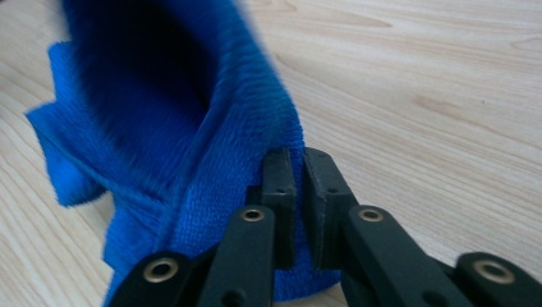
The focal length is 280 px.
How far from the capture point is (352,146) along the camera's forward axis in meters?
0.14

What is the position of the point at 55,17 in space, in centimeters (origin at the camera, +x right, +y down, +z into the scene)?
(-23.9, -15.1, 30.7)

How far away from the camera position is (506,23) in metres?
0.16

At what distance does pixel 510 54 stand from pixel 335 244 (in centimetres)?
14.9

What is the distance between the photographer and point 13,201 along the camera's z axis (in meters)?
0.17

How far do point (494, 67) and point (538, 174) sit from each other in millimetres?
62

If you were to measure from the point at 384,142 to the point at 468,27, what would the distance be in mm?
95

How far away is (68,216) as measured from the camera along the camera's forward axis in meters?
0.15

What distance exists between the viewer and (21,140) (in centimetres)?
20.2

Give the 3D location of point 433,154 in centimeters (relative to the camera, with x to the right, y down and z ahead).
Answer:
(7.4, 0.0, 12.5)

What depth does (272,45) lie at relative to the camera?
193mm

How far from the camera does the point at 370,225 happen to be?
2.53 inches

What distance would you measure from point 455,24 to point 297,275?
0.17m

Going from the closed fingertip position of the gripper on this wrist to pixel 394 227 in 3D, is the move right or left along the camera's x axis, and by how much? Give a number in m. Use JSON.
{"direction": "right", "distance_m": 0.020}

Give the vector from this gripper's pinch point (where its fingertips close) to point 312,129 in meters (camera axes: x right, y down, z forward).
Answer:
(0.013, -0.019, 0.035)

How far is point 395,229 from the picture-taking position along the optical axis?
6.3 cm

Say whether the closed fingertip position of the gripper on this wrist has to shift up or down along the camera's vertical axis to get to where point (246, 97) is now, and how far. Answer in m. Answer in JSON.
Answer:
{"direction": "up", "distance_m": 0.026}

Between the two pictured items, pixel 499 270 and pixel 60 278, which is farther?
pixel 60 278

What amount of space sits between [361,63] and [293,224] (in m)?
0.12

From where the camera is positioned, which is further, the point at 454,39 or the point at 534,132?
the point at 454,39

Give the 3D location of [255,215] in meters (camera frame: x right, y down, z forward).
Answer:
(-0.004, 0.016, 0.071)

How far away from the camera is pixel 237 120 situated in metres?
0.10

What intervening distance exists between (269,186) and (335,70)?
11.2cm

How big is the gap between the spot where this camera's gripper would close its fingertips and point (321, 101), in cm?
6.0

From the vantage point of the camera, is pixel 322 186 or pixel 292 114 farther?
pixel 292 114

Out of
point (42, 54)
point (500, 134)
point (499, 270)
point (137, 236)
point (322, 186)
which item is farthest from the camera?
point (42, 54)

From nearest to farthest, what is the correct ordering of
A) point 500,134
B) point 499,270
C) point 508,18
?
point 499,270, point 500,134, point 508,18
